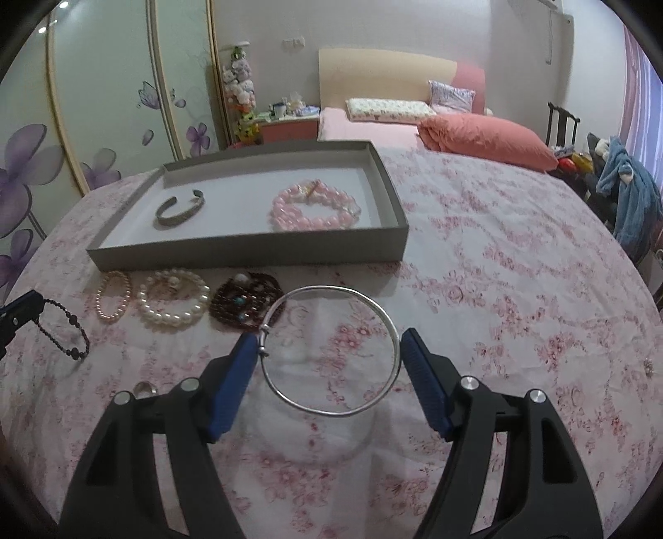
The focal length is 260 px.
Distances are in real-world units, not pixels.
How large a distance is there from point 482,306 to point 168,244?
25.0 cm

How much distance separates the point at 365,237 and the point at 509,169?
393 mm

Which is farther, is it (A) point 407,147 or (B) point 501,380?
(A) point 407,147

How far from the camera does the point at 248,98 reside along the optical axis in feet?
5.42

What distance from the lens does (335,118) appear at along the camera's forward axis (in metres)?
1.61

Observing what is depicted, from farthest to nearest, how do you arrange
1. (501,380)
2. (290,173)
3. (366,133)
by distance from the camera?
(366,133) > (290,173) > (501,380)

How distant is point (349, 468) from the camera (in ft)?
0.33

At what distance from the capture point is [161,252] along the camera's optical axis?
183mm

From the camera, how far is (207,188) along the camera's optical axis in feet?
1.01

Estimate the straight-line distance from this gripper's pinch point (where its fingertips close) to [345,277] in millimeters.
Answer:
69

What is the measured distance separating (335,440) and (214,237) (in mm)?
156

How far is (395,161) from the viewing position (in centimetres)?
34.4

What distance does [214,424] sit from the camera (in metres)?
0.06

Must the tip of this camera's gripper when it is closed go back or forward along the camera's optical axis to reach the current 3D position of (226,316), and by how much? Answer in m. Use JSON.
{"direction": "forward", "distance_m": 0.034}

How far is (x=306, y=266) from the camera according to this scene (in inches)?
7.82

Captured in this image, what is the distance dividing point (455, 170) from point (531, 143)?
1080mm

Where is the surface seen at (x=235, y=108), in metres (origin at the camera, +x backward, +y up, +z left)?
(-1.708, 1.359, 0.797)

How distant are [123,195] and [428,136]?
142.4 centimetres

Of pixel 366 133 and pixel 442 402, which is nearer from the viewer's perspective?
pixel 442 402

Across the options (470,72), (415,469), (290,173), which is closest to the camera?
(415,469)

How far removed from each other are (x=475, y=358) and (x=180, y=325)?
0.20 metres

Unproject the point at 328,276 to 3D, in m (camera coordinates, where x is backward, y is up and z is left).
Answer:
(-0.191, -0.005, 0.001)

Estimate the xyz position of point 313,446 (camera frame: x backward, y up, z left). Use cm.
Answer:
(-10.9, -9.1, 0.9)

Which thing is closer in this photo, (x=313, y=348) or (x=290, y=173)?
(x=313, y=348)

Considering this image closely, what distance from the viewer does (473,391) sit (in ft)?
0.22

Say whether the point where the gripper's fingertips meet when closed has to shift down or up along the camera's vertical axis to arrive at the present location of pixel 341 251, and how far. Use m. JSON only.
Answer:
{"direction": "up", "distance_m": 0.051}

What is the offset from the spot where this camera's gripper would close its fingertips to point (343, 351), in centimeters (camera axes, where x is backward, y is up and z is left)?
(-1.9, -1.3, -0.7)
